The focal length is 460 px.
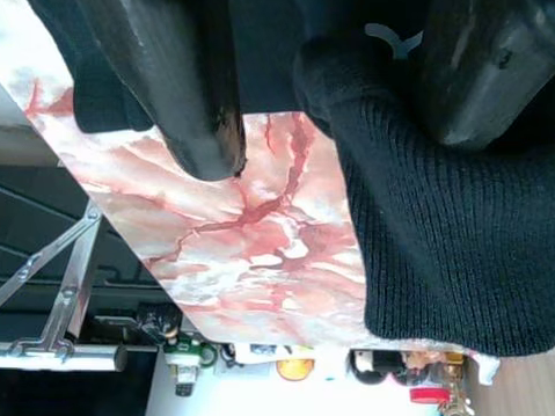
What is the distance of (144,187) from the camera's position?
296mm

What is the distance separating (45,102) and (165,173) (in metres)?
0.08

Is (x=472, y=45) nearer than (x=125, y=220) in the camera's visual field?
Yes

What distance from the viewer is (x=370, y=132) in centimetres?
7.7

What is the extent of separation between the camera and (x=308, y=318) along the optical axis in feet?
1.79

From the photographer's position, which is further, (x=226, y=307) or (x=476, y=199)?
(x=226, y=307)

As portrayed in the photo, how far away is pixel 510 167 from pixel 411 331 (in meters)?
0.04

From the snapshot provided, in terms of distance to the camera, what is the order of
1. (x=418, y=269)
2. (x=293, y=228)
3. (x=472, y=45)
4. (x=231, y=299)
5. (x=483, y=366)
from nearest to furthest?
(x=472, y=45), (x=418, y=269), (x=293, y=228), (x=231, y=299), (x=483, y=366)

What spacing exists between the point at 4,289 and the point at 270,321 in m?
0.32

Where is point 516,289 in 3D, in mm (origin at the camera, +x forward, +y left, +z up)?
(80, -43, -15)

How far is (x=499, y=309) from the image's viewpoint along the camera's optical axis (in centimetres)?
8.0

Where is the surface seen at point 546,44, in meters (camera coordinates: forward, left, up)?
(0.054, -0.033, 0.020)

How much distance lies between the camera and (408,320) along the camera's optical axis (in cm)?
8.9

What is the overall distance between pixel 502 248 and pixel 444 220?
0.01m

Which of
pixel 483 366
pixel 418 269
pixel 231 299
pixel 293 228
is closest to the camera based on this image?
pixel 418 269

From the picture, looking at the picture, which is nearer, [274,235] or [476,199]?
[476,199]

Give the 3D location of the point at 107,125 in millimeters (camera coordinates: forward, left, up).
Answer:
(227, 81, 39)

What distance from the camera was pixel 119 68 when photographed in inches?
2.51

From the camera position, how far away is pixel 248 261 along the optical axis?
15.79 inches

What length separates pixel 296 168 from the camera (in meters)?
0.26

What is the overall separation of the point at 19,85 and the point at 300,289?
0.31m

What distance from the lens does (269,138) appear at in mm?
236
